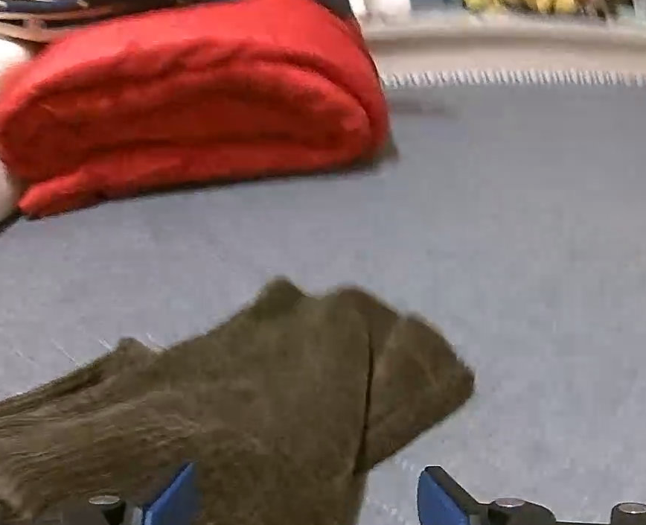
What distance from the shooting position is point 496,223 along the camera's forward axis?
1.900 ft

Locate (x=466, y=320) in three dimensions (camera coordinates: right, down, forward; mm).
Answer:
(114, 44, 435)

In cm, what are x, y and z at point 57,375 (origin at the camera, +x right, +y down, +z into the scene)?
(-23.1, 9.2, 43.9)

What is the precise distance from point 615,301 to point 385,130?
1.441 feet

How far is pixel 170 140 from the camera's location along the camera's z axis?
0.769 metres

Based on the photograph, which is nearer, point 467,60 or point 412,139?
point 412,139

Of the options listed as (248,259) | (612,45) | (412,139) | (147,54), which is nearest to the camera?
(248,259)

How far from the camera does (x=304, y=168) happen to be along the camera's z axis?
2.532 feet

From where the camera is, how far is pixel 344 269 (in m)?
0.532

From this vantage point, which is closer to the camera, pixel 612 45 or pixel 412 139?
pixel 412 139

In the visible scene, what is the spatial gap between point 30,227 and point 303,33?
50.9 centimetres

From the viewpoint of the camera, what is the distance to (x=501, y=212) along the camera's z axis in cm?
60.1

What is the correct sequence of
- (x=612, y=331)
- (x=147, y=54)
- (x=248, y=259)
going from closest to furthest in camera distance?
(x=612, y=331)
(x=248, y=259)
(x=147, y=54)

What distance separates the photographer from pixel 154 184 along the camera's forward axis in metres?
0.801

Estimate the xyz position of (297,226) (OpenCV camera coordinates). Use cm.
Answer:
(-2.9, -4.1, 63.1)

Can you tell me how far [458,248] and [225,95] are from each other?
14.62 inches

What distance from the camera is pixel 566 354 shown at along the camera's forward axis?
1.250ft

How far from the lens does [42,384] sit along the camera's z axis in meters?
0.431

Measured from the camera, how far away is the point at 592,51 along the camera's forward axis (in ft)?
3.787

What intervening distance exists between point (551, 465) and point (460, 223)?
333mm

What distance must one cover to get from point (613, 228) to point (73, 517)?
59.0 cm

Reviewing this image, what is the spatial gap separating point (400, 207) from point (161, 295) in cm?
28.8

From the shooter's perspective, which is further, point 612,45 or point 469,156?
point 612,45
